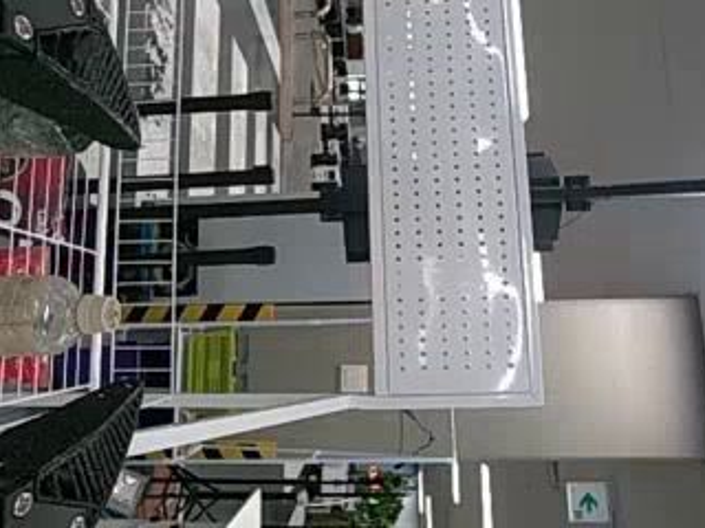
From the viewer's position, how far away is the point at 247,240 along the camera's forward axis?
2.327 meters

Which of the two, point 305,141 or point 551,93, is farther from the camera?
point 305,141

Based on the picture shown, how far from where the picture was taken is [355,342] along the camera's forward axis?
217.4cm

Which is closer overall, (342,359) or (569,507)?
(342,359)

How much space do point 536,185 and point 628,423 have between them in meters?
1.228

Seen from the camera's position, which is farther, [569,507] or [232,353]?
[569,507]

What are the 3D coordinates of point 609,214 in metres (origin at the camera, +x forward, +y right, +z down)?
(2.960, 1.550, -0.301)

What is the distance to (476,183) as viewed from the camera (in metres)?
0.584

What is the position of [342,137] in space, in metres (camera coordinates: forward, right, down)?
(9.157, -0.201, -2.430)

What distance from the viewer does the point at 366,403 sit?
55.0 cm

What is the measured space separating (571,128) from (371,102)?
3.302 meters

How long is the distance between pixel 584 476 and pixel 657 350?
1.165 metres

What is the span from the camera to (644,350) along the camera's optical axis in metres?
2.116

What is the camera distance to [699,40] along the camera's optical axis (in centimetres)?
230.8

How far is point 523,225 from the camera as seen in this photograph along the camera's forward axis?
57.7cm

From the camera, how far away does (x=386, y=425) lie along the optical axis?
2103 millimetres

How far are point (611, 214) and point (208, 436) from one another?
3063mm

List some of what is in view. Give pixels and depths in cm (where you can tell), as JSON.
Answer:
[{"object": "cream cap", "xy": [98, 315], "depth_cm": 35.9}, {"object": "clear bottle", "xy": [9, 315]}]
